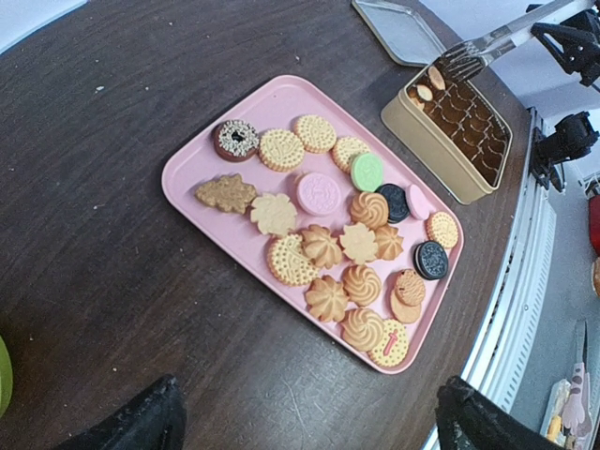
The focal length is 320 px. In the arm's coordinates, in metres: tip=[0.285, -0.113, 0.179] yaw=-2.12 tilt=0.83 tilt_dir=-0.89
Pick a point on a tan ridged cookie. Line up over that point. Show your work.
Tan ridged cookie: pixel (282, 147)
Going straight down, the gripper lands at: (241, 363)
Gap right in the image: about 0.026 m
Gap up in the image: about 0.206 m
Image right, in the arm's axes = (cos(yaw), sin(yaw)) = (cos(-2.12), sin(-2.12)) = (-0.522, -0.853)
Image up, in the arm's axes = (-sin(yaw), cos(yaw)) = (0.853, -0.522)
Move = gap right * image right + gap up * image up = 0.026 * (-0.522, -0.853) + 0.206 * (0.853, -0.522) = (0.162, -0.130) m
Goal = tip + move = (0.285, -0.113) + (0.162, -0.130) = (0.447, -0.243) m
Distance to move = sqrt(0.162^2 + (-0.130)^2) = 0.208 m
Lined up already (within 0.02 m)? 0.208 >= 0.02, so no
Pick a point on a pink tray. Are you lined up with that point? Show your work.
Pink tray: pixel (288, 97)
Going straight down, the gripper lands at: (241, 363)
Gap right in the image: about 0.031 m
Gap up in the image: about 0.286 m
Image right, in the arm's axes = (cos(yaw), sin(yaw)) = (cos(-2.12), sin(-2.12)) = (-0.522, -0.853)
Image up, in the arm's axes = (-sin(yaw), cos(yaw)) = (0.853, -0.522)
Move = gap right * image right + gap up * image up = 0.031 * (-0.522, -0.853) + 0.286 * (0.853, -0.522) = (0.228, -0.176) m
Goal = tip + move = (0.285, -0.113) + (0.228, -0.176) = (0.513, -0.289) m
Distance to move = sqrt(0.228^2 + (-0.176)^2) = 0.288 m
Lined up (within 0.02 m)? 0.288 >= 0.02, so no
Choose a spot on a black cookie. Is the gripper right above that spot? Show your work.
Black cookie: pixel (395, 194)
Going straight down, the gripper lands at: (241, 363)
Gap right in the image: about 0.159 m
Gap up in the image: about 0.178 m
Image right, in the arm's axes = (cos(yaw), sin(yaw)) = (cos(-2.12), sin(-2.12)) = (-0.522, -0.853)
Image up, in the arm's axes = (-sin(yaw), cos(yaw)) = (0.853, -0.522)
Move = gap right * image right + gap up * image up = 0.159 * (-0.522, -0.853) + 0.178 * (0.853, -0.522) = (0.069, -0.229) m
Goal = tip + move = (0.285, -0.113) + (0.069, -0.229) = (0.354, -0.342) m
Distance to move = sqrt(0.069^2 + (-0.229)^2) = 0.239 m
Lined up (within 0.02 m)? 0.239 >= 0.02, so no
